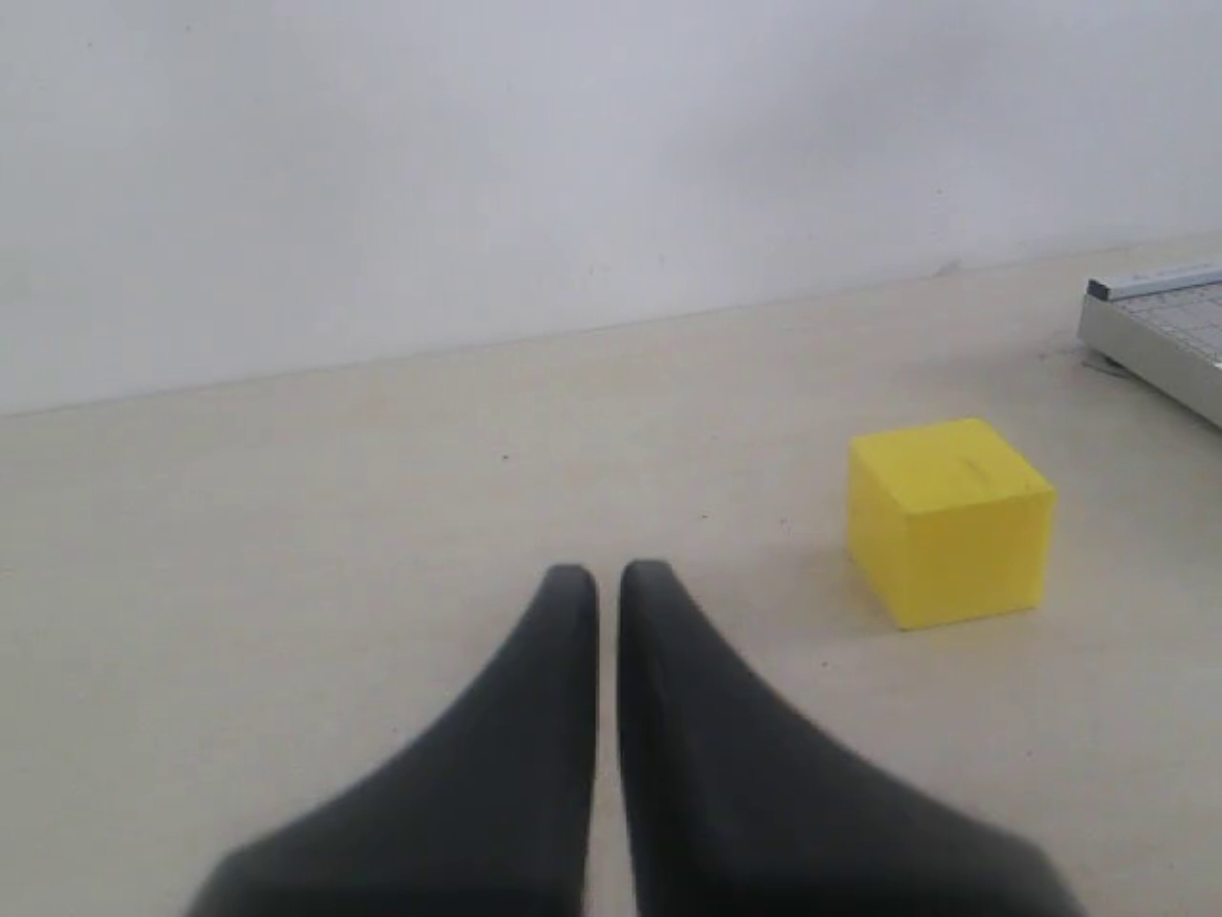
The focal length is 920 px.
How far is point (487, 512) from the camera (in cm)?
49.3
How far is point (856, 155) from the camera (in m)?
0.66
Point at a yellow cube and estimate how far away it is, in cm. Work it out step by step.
Location: (948, 507)
Edges: (847, 538), (1053, 506)
Apparent size = sqrt((1053 - 847)**2 + (538 - 506)**2) = 208 px
True size ~ 8.9 cm
Depth = focal length * true size / apparent size = 920 * 8.9 / 208 = 39.4 cm
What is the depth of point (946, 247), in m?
0.71
